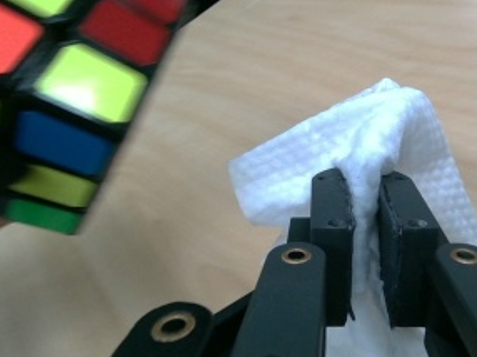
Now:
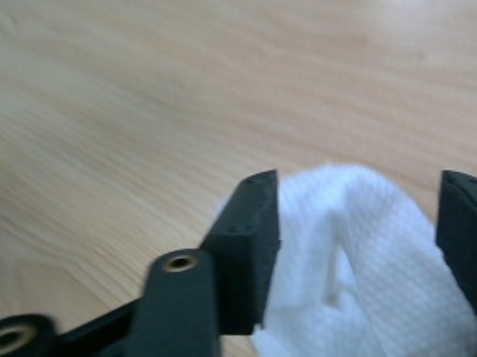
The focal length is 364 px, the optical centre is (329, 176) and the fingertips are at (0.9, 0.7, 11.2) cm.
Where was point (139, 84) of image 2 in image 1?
[279, 106]
